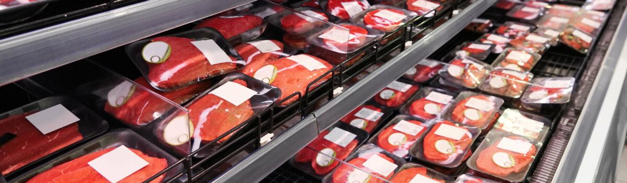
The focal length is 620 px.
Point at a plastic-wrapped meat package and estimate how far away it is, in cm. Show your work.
Position in the image: (147, 101)
Endpoints: (104, 109), (208, 88)
Apparent size = √((208 − 104)² + (109 − 88)²) = 106 px
Actual size ≈ 19.4 cm
Distance from the camera = focal length × actual size ÷ apparent size = 620 × 19.4 ÷ 106 = 113.5 cm
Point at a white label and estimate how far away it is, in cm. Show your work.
Position in the image: (52, 118)
Endpoints: (28, 121), (76, 116)
Apparent size = √((76 − 28)² + (121 − 116)²) = 48 px
Actual size ≈ 8.5 cm
Distance from the camera = focal length × actual size ÷ apparent size = 620 × 8.5 ÷ 48 = 109.8 cm
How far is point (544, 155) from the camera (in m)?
1.56
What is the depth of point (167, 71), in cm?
117.1
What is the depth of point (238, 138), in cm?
106.0
